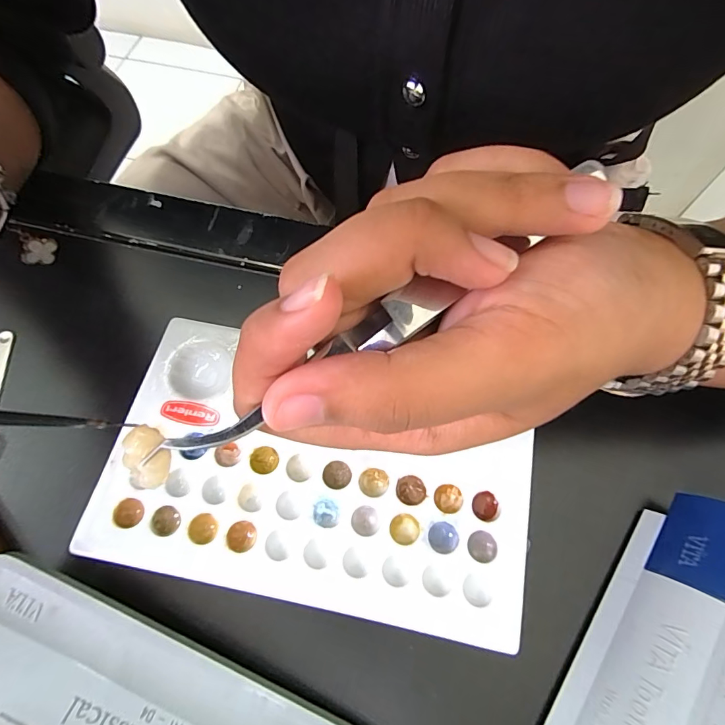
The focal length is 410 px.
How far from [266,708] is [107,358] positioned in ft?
0.702

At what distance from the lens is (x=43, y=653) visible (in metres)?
0.123

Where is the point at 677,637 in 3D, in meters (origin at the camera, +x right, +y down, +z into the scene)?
(0.093, 0.081, 0.117)

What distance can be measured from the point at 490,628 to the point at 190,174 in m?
0.394

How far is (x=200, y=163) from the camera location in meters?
0.370

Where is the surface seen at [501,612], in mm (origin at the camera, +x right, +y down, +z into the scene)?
(45, 81, 130)

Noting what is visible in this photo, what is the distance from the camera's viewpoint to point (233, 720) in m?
0.120

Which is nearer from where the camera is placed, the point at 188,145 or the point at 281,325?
the point at 281,325

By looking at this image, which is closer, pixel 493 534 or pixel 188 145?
pixel 493 534

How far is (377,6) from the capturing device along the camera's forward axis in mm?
164

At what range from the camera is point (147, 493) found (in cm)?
14.7

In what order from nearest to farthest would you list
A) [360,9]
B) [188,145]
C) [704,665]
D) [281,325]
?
[281,325] → [704,665] → [360,9] → [188,145]

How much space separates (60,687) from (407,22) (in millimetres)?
255

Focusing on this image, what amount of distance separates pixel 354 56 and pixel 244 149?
21.7cm

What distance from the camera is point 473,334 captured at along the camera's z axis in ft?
0.271

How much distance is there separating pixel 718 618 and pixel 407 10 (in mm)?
232

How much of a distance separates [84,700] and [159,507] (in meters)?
0.055

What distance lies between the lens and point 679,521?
138 millimetres

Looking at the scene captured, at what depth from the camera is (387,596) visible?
133 millimetres

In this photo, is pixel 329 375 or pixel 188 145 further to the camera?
pixel 188 145

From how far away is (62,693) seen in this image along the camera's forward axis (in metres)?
0.119

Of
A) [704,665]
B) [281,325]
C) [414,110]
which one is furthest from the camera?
[414,110]

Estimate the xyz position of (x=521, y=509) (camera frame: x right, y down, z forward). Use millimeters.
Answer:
(57, 53, 143)
